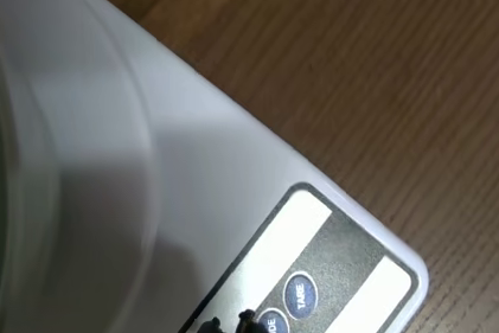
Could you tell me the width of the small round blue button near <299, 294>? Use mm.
11
